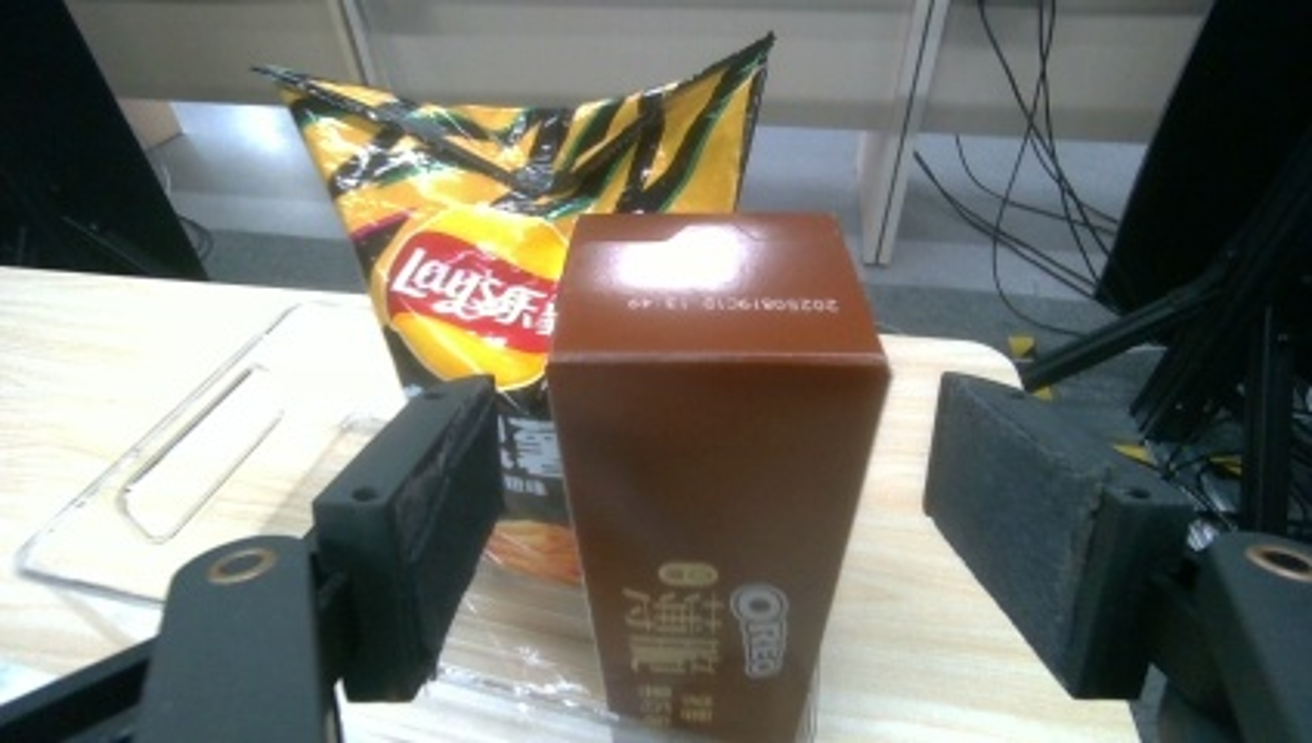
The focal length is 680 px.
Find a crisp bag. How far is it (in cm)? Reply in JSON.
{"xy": [462, 184], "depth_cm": 20.2}
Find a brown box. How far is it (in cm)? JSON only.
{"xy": [716, 369], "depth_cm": 10.1}
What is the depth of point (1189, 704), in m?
0.063
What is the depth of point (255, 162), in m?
2.110
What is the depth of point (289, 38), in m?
1.448
